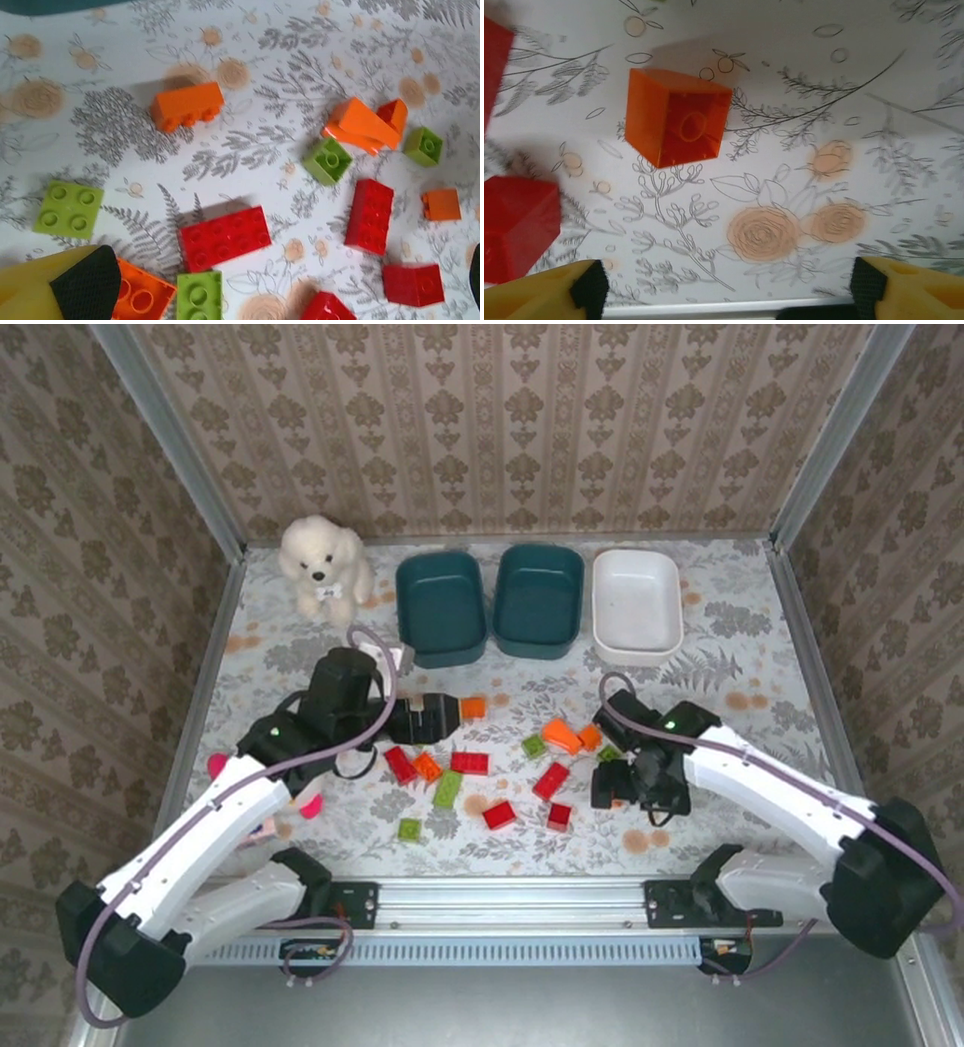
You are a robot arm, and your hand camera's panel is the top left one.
how big is the red brick at (225, 237) lengthwise
2.5 inches
How wide is the red brick at (225, 237) from the gripper's point of view?
1.3 inches
